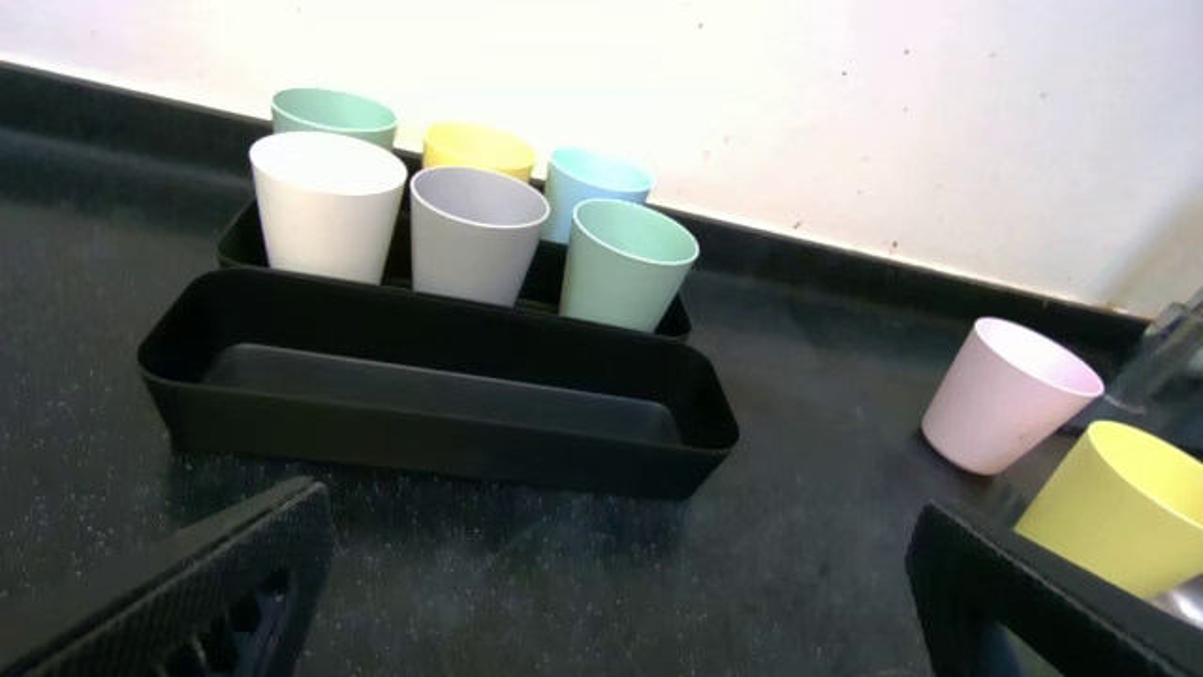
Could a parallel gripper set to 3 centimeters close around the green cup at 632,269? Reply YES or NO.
NO
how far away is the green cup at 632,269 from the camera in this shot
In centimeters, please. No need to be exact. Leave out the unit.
32
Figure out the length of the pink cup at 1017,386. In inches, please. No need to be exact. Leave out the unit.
4
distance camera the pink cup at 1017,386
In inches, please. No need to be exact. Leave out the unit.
14
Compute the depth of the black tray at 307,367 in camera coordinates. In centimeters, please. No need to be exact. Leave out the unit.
31
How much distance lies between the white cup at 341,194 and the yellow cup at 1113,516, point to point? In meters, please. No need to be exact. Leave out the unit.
0.40
